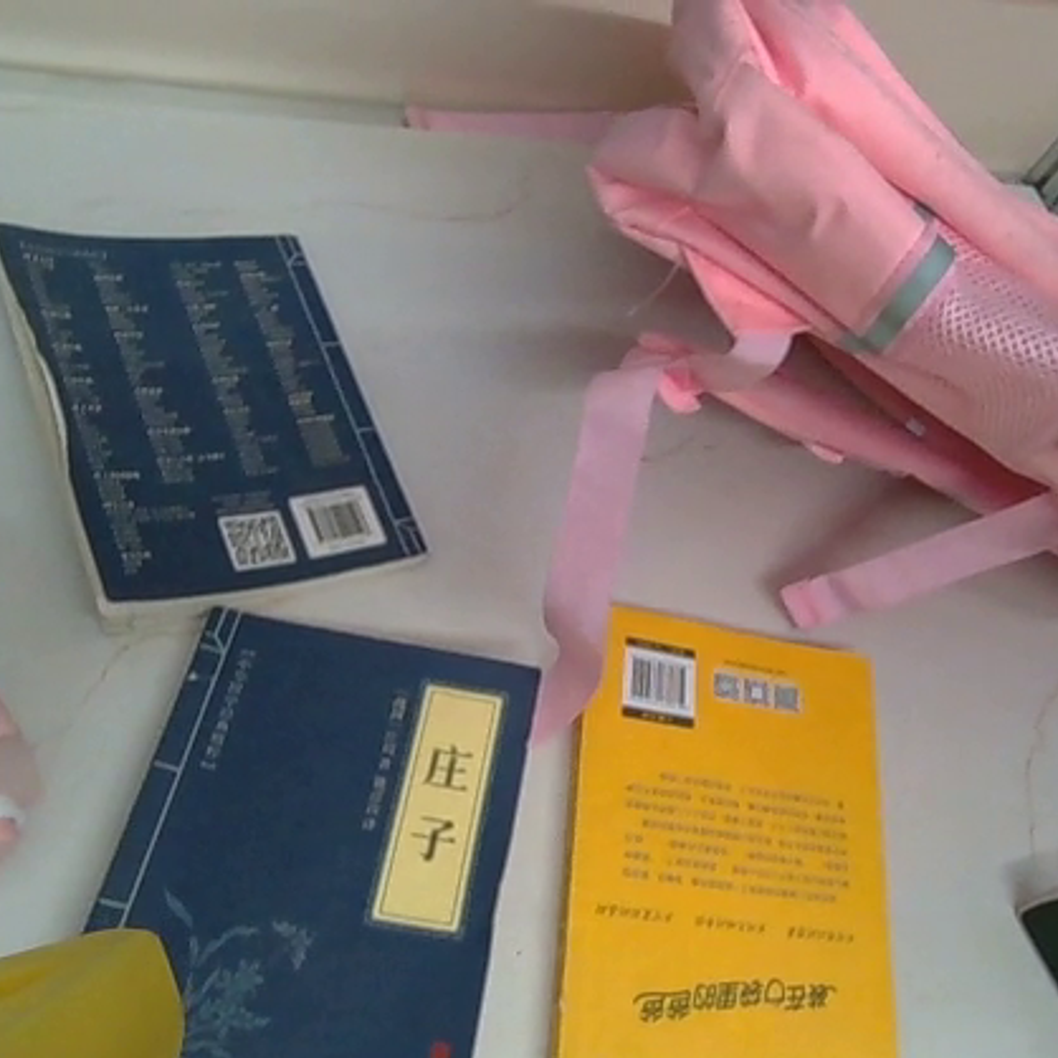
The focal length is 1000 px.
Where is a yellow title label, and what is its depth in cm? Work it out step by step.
Position in the image: (436, 816)
Edge pixels: (414, 927), (461, 689)
Size in the image = sqrt((461 - 414)^2 + (927 - 689)^2) = 243 px
Physical size: about 9.2 cm
Depth = focal length * physical size / size in the image = 1000 * 9.2 / 243 = 37.9 cm
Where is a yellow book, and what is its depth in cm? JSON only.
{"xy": [725, 874], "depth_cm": 41.3}
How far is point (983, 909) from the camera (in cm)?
47.1
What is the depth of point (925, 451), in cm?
49.1
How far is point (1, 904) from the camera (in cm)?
32.2
